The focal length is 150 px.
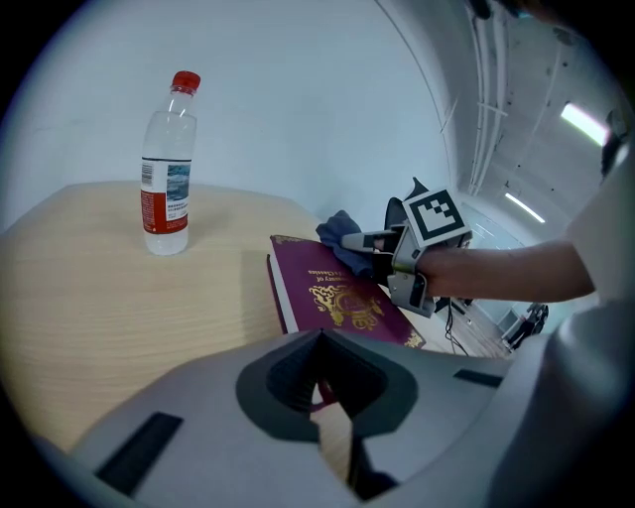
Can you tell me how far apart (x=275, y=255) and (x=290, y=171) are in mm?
645

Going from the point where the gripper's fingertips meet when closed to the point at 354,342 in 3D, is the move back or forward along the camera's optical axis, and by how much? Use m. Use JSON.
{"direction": "back", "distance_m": 0.027}

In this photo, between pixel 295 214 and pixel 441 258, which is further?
pixel 295 214

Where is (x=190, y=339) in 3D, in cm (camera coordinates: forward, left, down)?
(10.0, 11.5, 7.7)

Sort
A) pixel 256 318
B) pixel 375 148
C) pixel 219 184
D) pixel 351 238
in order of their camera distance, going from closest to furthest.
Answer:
pixel 256 318, pixel 351 238, pixel 219 184, pixel 375 148

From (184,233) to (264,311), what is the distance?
0.16 metres

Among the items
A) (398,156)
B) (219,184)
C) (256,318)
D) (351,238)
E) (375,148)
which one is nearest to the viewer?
(256,318)

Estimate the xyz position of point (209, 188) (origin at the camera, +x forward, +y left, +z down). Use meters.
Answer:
(0.460, 0.399, -0.249)

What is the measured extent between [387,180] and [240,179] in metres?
1.16

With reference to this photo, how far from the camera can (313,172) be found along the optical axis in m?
0.75

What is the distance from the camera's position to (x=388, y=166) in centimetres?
106.5

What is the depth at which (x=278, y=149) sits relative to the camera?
1.893 feet

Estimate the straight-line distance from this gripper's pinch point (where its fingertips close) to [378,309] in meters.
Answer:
0.09

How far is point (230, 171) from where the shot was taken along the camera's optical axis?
0.52 meters

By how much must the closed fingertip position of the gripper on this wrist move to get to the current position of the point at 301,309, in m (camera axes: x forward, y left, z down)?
(0.023, 0.023, -0.003)

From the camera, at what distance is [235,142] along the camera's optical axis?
0.46 m

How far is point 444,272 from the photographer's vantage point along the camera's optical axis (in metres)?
0.15

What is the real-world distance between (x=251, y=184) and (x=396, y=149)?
3.846 ft

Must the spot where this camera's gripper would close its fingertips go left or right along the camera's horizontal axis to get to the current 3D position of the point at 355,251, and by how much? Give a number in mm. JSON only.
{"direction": "right", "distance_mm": 54}

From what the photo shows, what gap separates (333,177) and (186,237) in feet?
2.79

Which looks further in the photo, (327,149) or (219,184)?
(327,149)

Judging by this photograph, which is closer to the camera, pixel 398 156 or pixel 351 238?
pixel 351 238

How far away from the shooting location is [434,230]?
0.14 metres

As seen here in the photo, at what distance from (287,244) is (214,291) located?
0.11 metres

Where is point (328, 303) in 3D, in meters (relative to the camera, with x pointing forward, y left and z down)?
(0.149, -0.012, 0.050)

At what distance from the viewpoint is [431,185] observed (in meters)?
1.78

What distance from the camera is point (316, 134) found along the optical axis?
625 mm
